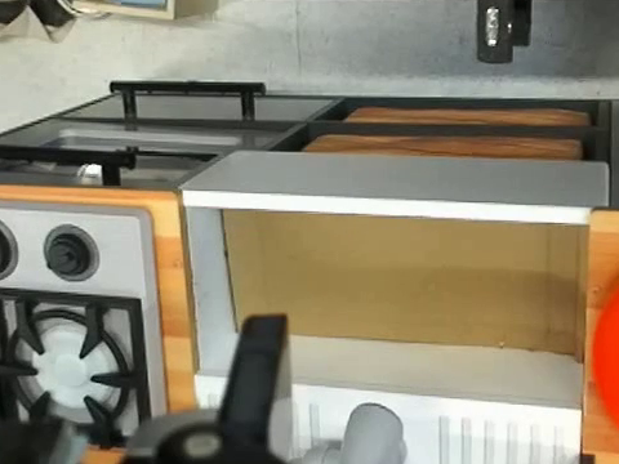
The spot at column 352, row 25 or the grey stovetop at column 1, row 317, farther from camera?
the spot at column 352, row 25
